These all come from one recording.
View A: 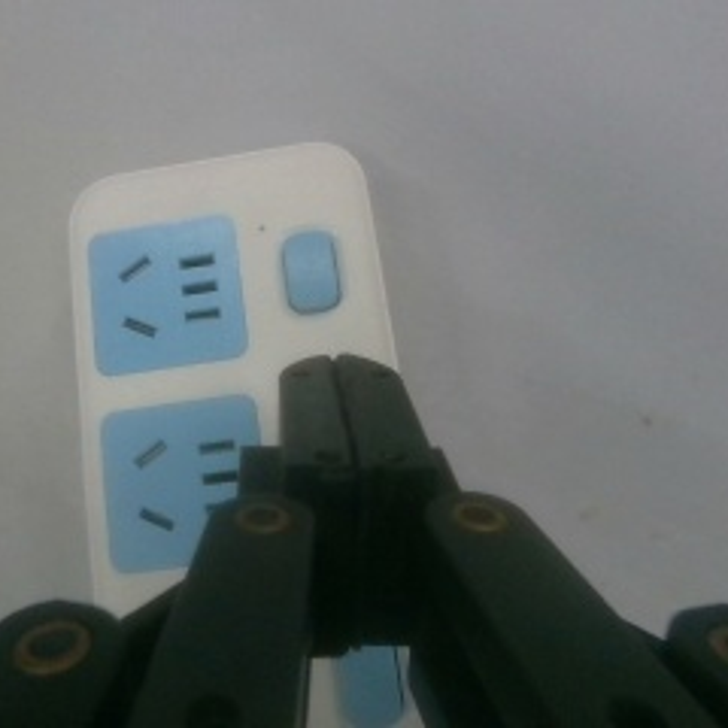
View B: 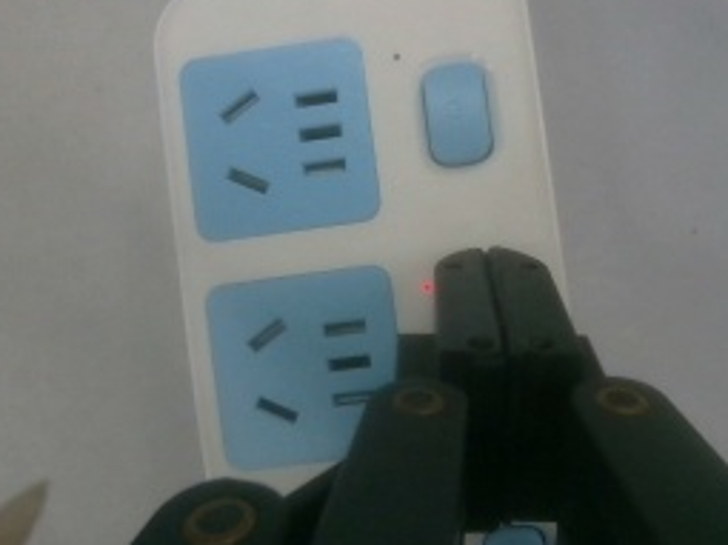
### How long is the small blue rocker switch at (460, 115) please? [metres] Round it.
roughly 0.02 meters

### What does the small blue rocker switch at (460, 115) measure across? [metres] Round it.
roughly 0.01 meters

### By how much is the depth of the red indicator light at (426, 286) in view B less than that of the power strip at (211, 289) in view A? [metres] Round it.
0.03 meters

